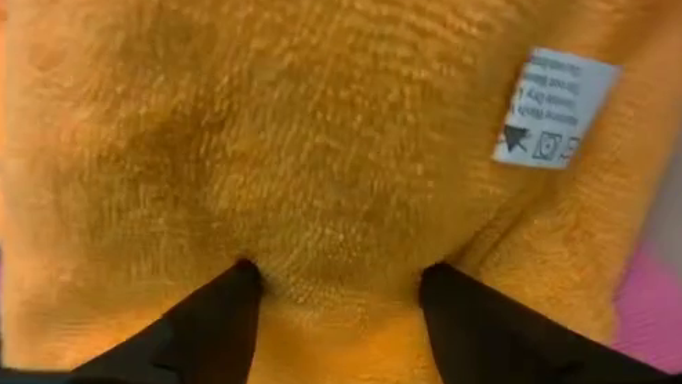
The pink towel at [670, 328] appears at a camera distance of 13 centimetres.
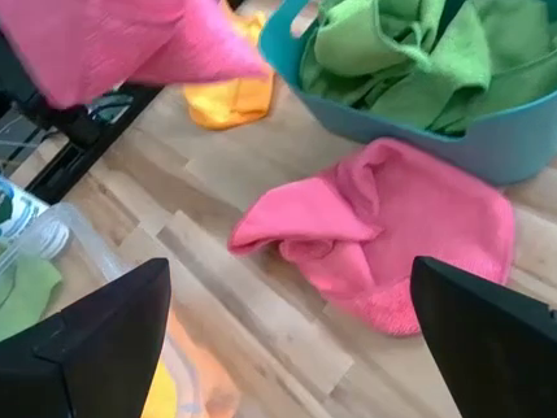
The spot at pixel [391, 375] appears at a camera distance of 33 centimetres.
